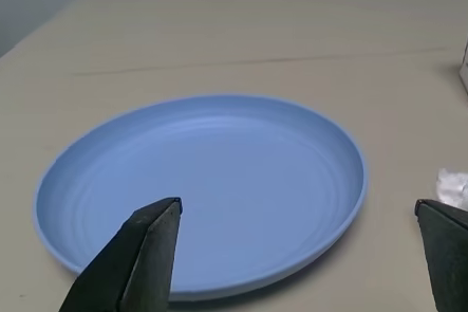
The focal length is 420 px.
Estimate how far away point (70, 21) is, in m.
0.65
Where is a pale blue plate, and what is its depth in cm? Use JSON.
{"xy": [201, 191], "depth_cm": 26.1}
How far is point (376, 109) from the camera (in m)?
0.35
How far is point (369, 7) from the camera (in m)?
0.61
